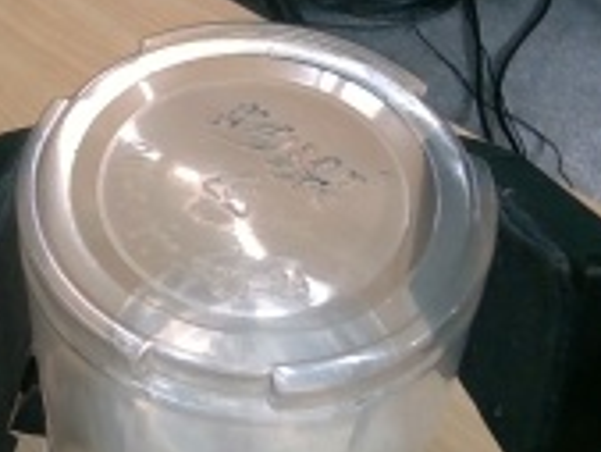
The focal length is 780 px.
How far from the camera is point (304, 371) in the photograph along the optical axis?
0.074m

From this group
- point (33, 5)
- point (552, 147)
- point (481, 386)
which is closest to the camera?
point (481, 386)

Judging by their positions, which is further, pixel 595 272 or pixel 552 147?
pixel 552 147

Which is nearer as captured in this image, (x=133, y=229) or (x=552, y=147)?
(x=133, y=229)

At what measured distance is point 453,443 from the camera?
328mm

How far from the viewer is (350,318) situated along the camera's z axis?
0.257ft

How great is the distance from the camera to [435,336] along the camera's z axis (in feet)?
0.262

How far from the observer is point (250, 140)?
91 millimetres

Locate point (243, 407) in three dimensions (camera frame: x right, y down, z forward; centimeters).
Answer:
(-0.6, 1.7, 7.4)

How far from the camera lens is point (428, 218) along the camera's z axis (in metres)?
0.087

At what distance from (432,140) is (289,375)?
0.114 ft

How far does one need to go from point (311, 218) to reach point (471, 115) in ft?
4.551

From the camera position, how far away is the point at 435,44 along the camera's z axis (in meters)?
1.561

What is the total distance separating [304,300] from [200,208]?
1.5 centimetres

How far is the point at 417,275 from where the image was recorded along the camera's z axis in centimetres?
8.3

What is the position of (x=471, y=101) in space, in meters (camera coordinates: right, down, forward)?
(0.299, -0.226, 1.452)

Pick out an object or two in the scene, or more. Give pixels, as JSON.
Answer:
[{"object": "clear lid", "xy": [257, 186]}]
